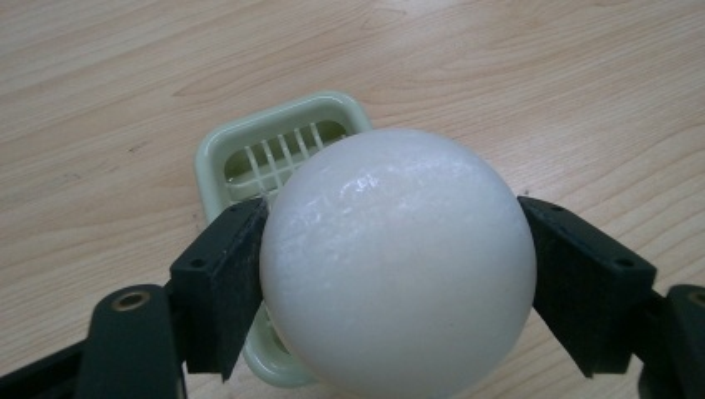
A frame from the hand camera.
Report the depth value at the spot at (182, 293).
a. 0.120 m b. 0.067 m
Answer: b. 0.067 m
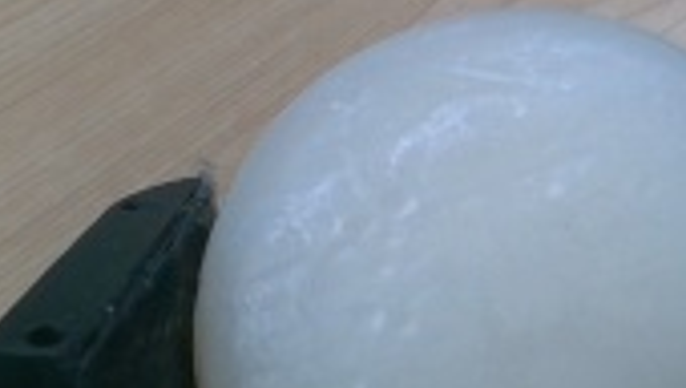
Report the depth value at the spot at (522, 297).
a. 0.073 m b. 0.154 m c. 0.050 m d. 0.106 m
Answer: a. 0.073 m
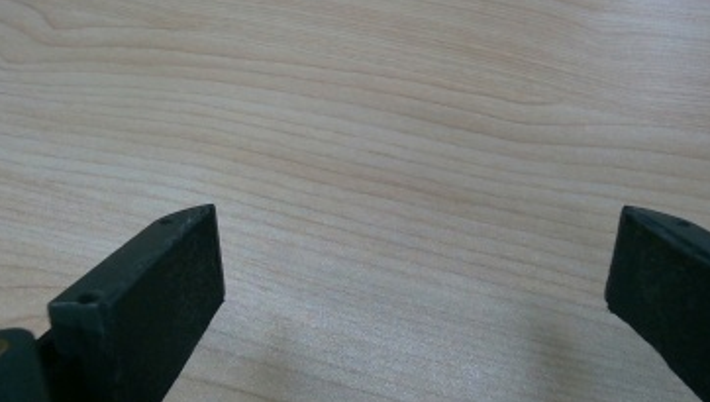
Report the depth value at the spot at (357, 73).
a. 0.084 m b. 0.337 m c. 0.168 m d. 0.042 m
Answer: c. 0.168 m
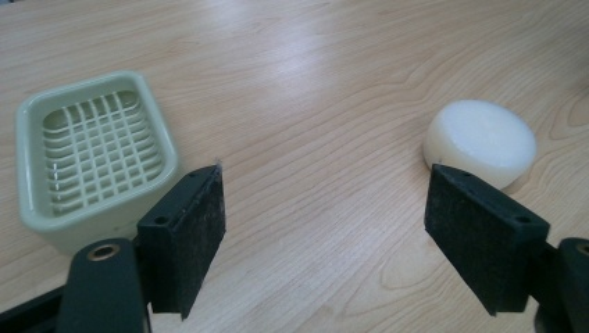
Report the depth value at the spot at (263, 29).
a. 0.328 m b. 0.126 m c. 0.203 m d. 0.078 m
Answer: a. 0.328 m
